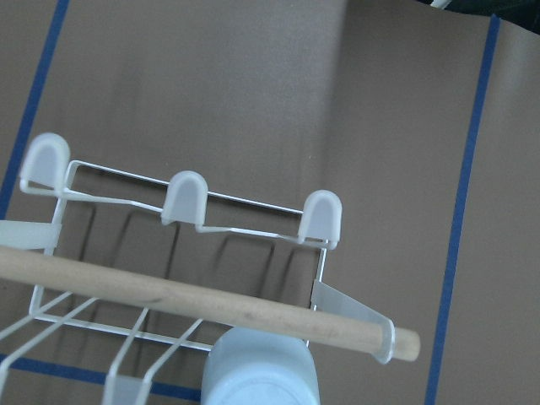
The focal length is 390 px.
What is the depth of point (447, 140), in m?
0.375
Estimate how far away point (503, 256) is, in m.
0.369
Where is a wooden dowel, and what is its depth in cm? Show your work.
Pixel: (110, 284)
Edge pixels: (186, 315), (192, 285)
Span in the image = √((192 − 186)² + (315 − 285)²) = 31 px
Real span ≈ 1.3 cm
Depth = focal length × real span ÷ span in the image = 390 × 1.3 ÷ 31 = 16.4 cm
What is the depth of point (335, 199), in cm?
19.4
